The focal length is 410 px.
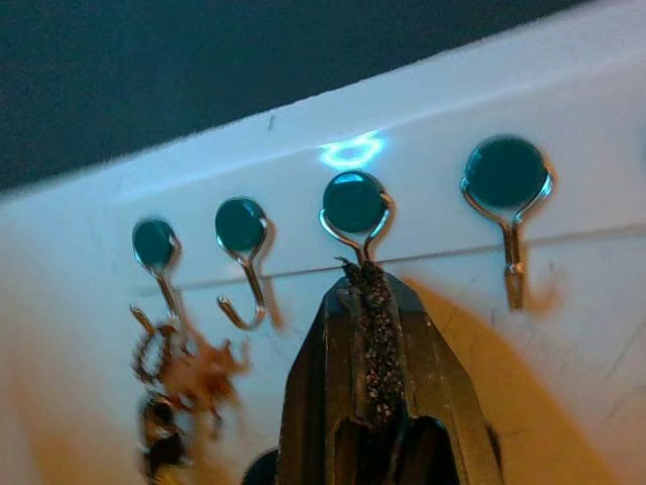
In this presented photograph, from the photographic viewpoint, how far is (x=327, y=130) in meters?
0.123

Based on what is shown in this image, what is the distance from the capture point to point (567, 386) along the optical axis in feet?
0.333

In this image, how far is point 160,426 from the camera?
151 mm

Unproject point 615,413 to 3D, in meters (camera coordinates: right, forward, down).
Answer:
(0.070, 0.098, 0.044)

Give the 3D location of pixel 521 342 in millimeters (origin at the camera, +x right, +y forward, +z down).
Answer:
(51, 105, 29)

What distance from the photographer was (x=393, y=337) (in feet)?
0.263

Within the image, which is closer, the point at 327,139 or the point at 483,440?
the point at 483,440

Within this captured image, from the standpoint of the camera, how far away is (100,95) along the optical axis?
0.165 meters

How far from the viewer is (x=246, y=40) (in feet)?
0.445

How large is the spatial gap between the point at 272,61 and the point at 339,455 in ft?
0.380

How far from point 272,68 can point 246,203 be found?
0.045m

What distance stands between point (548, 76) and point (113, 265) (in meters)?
0.167

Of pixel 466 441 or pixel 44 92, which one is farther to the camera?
pixel 44 92

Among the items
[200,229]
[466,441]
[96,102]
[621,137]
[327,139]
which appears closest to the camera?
[466,441]

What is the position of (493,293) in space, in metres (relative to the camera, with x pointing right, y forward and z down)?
(0.044, 0.106, 0.016)

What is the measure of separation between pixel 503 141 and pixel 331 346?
6.5cm

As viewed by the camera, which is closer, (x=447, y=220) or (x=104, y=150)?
(x=447, y=220)

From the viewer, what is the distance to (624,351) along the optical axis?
9.5 centimetres

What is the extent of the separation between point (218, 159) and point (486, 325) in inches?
3.96

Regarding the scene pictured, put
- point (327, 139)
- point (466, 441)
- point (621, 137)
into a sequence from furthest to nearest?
1. point (327, 139)
2. point (621, 137)
3. point (466, 441)

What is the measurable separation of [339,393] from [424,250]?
54mm

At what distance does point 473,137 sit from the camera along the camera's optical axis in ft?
0.342

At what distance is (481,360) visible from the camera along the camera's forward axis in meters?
0.110
